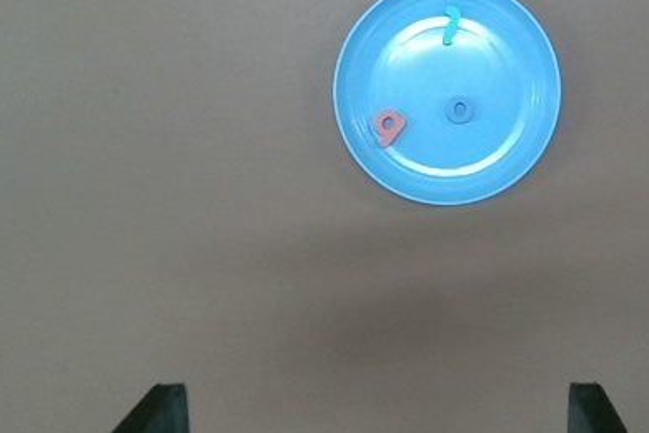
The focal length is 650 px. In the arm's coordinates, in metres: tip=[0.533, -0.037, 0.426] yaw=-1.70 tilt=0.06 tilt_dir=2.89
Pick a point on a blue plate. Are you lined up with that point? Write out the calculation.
Blue plate: at (446, 72)
Going straight down, the gripper lands at: (414, 151)
Offset right in the picture ~ 0.030 m
Offset up in the picture ~ 0.070 m
Picture right, in the arm's axes = (cos(yaw), sin(yaw)) = (cos(-1.70), sin(-1.70)) = (-0.129, -0.992)
Picture up, in the arm's axes = (-sin(yaw), cos(yaw)) = (0.992, -0.129)
Move = offset right * picture right + offset up * picture up = 0.030 * (-0.129, -0.992) + 0.070 * (0.992, -0.129) = (0.066, -0.039) m
Target = tip + move = (0.533, -0.037) + (0.066, -0.039) = (0.599, -0.076) m
Length of the move = sqrt(0.066**2 + (-0.039)**2) = 0.077 m
Lined up (within 0.02 m)? 0.077 >= 0.02, so no
